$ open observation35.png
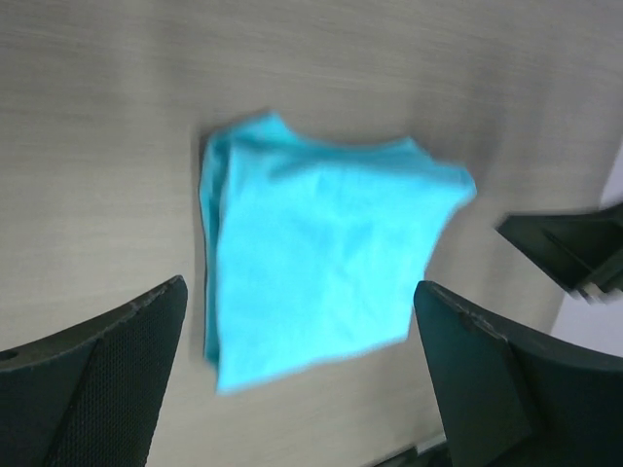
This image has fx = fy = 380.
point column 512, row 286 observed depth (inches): 22.2
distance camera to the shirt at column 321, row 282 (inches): 13.5
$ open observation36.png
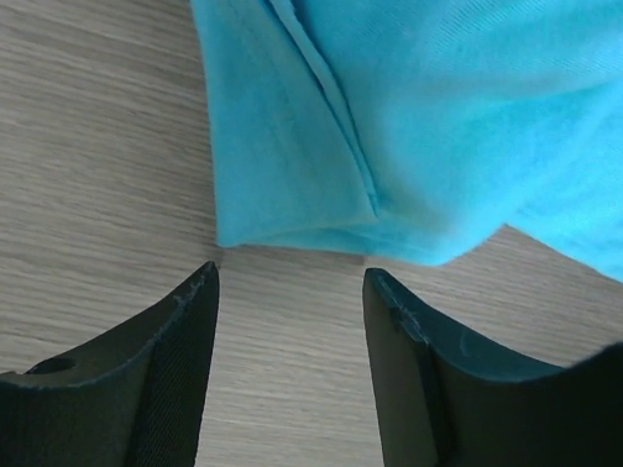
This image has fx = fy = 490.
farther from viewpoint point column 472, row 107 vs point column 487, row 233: point column 487, row 233
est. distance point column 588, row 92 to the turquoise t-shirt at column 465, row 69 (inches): 1.5
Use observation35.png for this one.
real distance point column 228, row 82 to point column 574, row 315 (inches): 29.0
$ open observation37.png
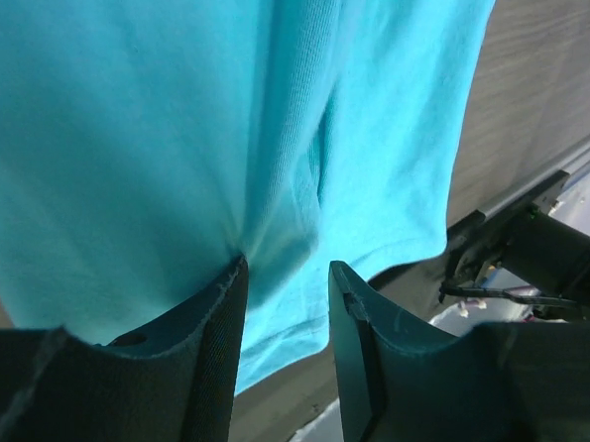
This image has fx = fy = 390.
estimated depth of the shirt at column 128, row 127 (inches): 3.7
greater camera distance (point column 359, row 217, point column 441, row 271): point column 441, row 271
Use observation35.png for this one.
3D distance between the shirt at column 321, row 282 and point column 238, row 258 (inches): 3.3
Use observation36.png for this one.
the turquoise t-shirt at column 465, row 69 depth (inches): 4.3
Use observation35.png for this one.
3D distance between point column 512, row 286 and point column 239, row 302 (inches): 17.4
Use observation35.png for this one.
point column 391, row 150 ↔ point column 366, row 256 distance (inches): 4.0
